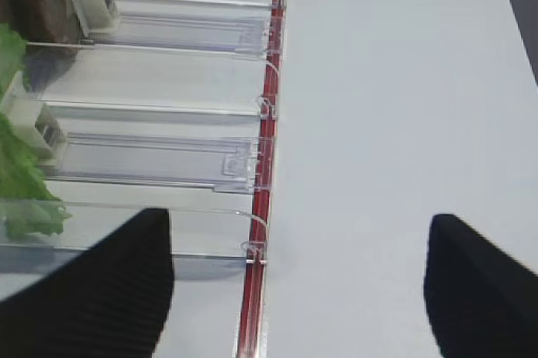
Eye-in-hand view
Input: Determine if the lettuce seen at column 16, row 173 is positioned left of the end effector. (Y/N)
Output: Y
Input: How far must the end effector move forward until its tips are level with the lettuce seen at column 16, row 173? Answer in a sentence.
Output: Along where the gripper points, the separation between its tips and the lettuce seen at column 16, row 173 is 6 in.
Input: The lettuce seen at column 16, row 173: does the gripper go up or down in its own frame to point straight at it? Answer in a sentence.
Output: For pointing at the lettuce seen at column 16, row 173, the required vertical shift in the gripper's frame is down.
